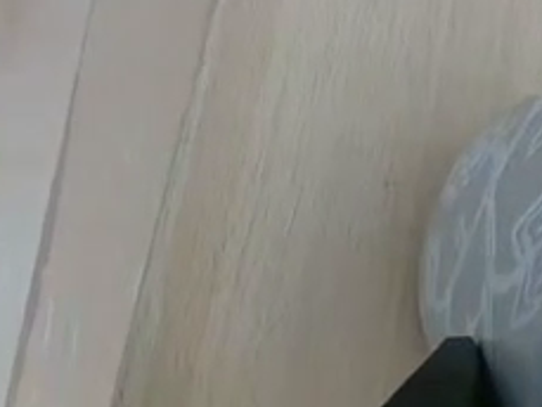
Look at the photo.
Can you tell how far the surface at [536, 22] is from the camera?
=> 7.4 inches
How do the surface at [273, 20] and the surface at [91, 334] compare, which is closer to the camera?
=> The surface at [273, 20]
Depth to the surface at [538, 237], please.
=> 3.8 inches
